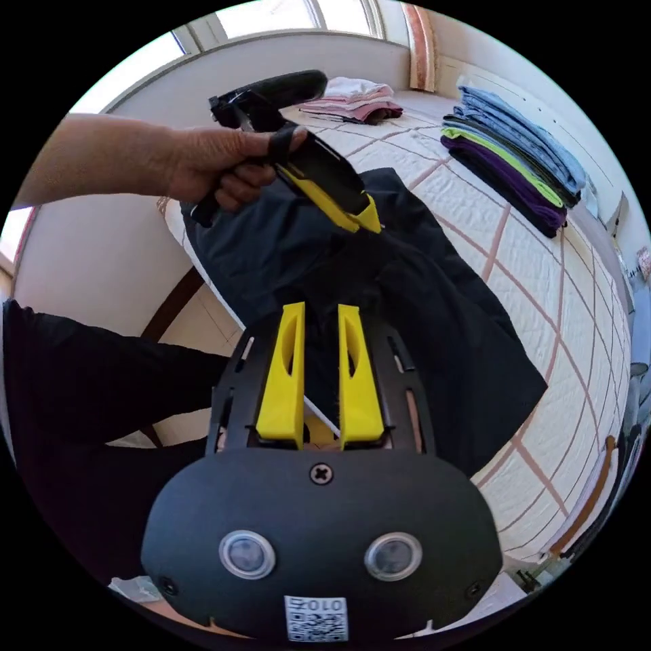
> The spot at [190, 427] vs the spot at [169, 222]: is the first one nearer the camera?
Nope.
> What distance separates the spot at [447, 481] from the camera in centimeters?
Approx. 4.1cm.
> how far is the spot at [169, 222] from the spot at [460, 196] in real life
[centimeters]
Approx. 84.4cm.
> When you look at this picture and think about how far things are from the camera, which would you say is nearer, the spot at [415, 269] or the spot at [206, 340]?
The spot at [415, 269].
> Find the distance between the spot at [190, 427] and the spot at [255, 296]. [centimeters]
Approx. 116.4cm.
> Let me know the depth of the spot at [255, 296]. [centimeters]
Approx. 27.7cm.
> In this picture, how far from the camera is the spot at [460, 196] in centimeters?
Approx. 28.3cm.
